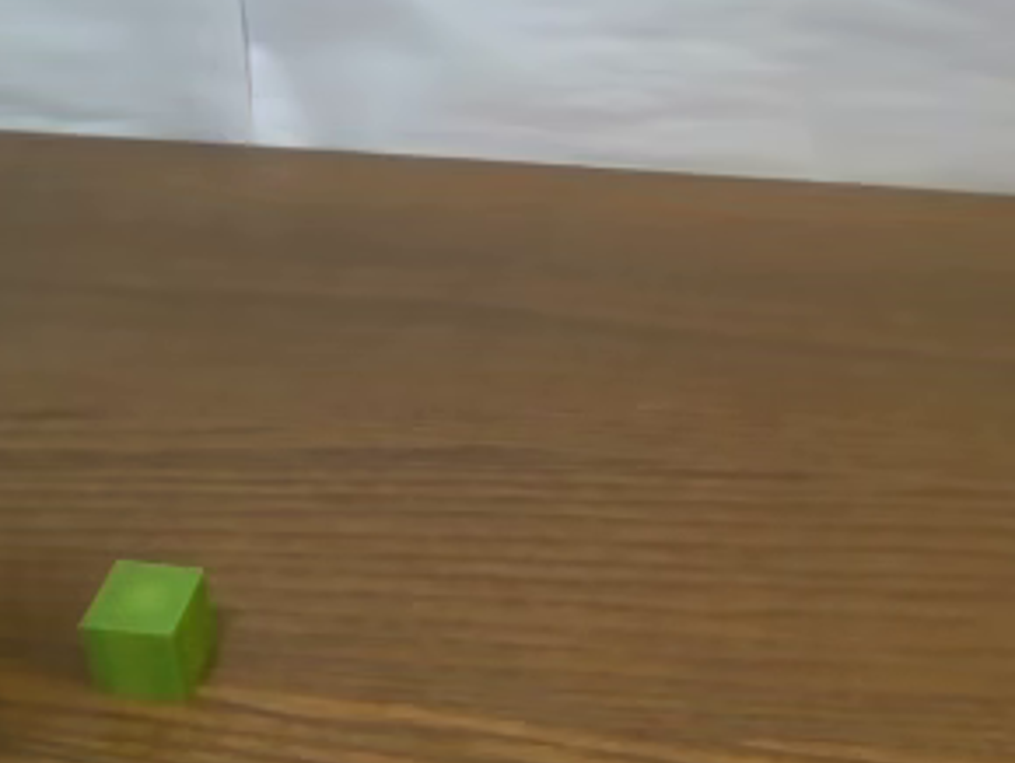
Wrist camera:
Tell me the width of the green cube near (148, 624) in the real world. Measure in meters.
0.034 meters
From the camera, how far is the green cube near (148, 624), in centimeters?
30.8 centimeters
